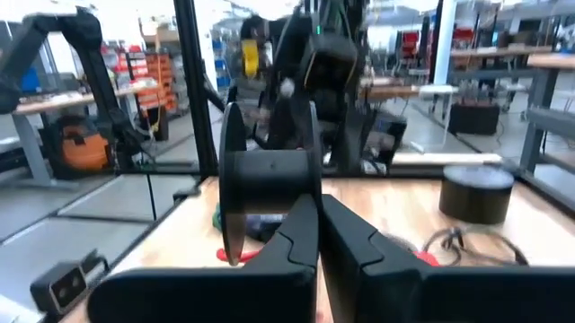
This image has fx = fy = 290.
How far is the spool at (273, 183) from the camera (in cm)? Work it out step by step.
Actual size ~ 3.7 cm
Edge pixels: (219, 183), (320, 183)
Apparent size = 320 - 219 = 101 px
Distance = focal length * actual size / apparent size = 290 * 3.7 / 101 = 10.6 cm
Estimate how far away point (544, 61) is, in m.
1.580
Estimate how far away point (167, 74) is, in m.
4.409
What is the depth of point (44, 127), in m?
2.758
